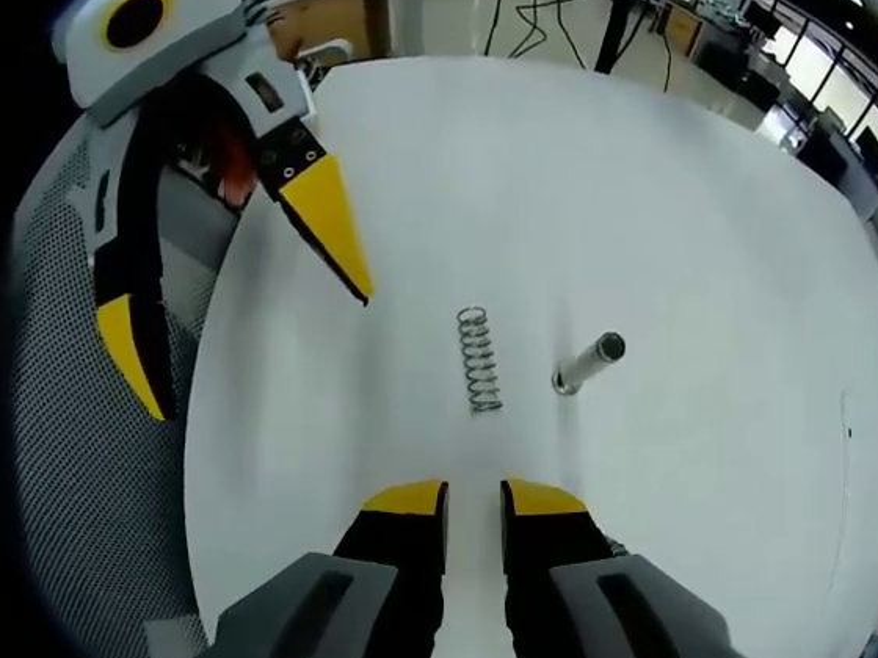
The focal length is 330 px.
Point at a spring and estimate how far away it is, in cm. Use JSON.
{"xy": [472, 318], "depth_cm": 17.9}
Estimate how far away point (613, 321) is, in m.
0.181
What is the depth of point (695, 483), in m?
0.146
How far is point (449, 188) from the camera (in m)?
0.214
